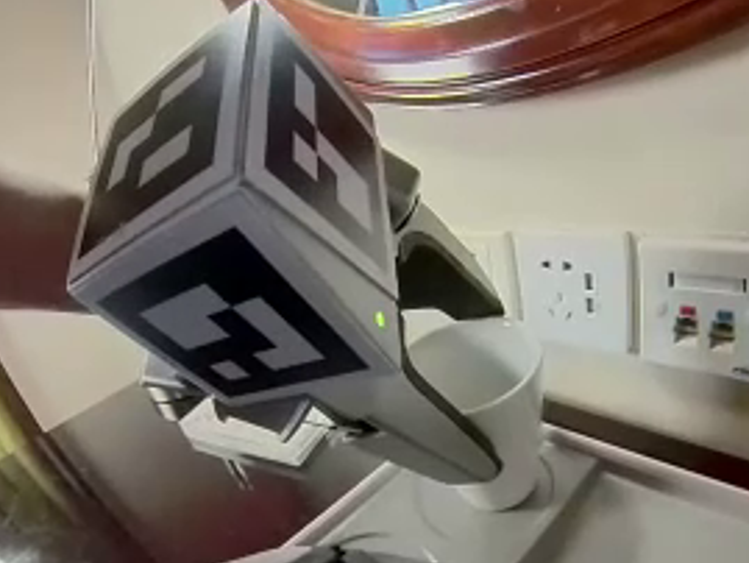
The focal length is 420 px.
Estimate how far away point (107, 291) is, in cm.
8.8
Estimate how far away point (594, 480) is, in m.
0.23
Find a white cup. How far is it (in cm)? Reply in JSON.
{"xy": [485, 366], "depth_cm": 23.4}
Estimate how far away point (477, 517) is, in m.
0.23
